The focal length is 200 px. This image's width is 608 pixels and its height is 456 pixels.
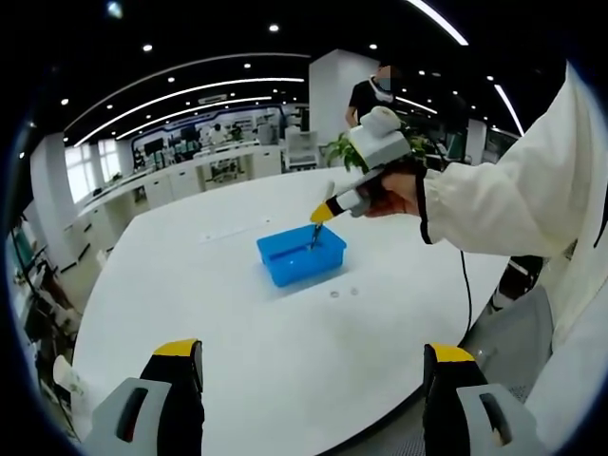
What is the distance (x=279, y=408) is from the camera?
7.77 inches

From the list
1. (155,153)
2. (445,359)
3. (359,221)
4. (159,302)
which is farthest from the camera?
(155,153)

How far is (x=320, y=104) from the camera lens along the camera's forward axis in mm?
2797

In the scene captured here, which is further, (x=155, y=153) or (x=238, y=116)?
(x=238, y=116)

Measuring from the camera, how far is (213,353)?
25.8cm

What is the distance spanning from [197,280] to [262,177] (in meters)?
2.415

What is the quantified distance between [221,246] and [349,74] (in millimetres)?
3095

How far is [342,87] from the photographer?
88.58 inches

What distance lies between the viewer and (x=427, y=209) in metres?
0.223

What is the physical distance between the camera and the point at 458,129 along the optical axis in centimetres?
369.5

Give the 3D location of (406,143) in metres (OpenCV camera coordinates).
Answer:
(0.114, -0.128, 0.211)

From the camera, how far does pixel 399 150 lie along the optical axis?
214 mm

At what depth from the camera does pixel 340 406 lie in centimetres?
20.0

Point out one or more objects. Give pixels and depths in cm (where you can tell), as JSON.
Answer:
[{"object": "table", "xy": [228, 332], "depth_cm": 29.5}, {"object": "container", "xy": [301, 255]}]

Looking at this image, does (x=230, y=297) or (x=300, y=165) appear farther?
(x=300, y=165)

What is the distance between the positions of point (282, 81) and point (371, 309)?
558.9 centimetres

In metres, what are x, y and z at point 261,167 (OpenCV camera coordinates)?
(-0.717, -1.048, 2.474)

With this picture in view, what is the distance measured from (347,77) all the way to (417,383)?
332.1 centimetres
